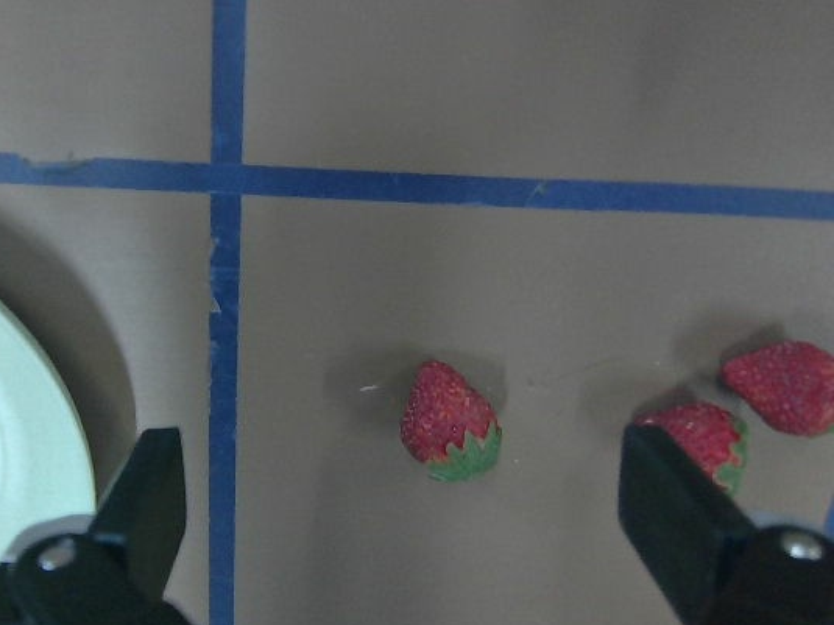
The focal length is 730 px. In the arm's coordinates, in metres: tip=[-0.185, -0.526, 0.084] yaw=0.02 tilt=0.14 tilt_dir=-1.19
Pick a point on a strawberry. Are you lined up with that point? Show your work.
Strawberry: pixel (451, 432)
Where the gripper would land: (373, 297)
Offset right in the picture ≈ 0.023 m
Offset up in the picture ≈ -0.036 m
Picture right, in the arm's axes = (cos(yaw), sin(yaw)) = (cos(0.02), sin(0.02)) = (1.000, 0.020)
Picture up, in the arm's axes = (-sin(yaw), cos(yaw)) = (-0.020, 1.000)
Move = offset right × picture right + offset up × picture up = 0.023 × (1.000, 0.020) + (-0.036) × (-0.020, 1.000) = (0.024, -0.036) m
New position = tip + move = (-0.185, -0.526) + (0.024, -0.036) = (-0.161, -0.562) m
Distance to move = √(0.024² + (-0.036)²) = 0.043 m
Lined up (within 0.02 m)? 0.043 ≥ 0.02, so no
